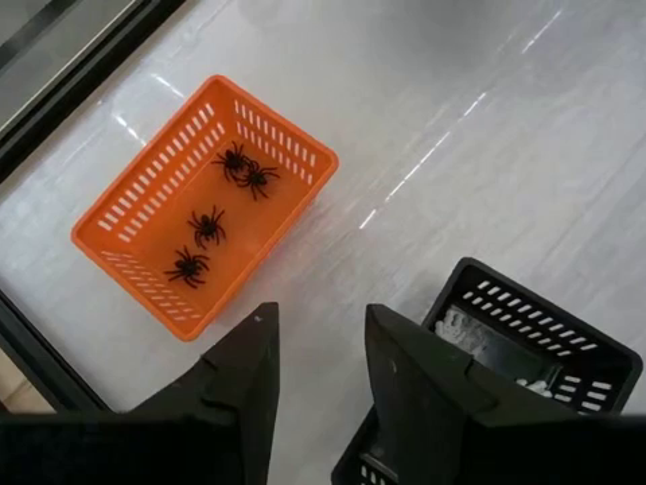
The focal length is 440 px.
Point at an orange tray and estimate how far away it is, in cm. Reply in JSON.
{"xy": [140, 209], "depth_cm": 32.1}
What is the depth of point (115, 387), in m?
0.318
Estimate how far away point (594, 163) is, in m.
0.320
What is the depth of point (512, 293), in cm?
25.9
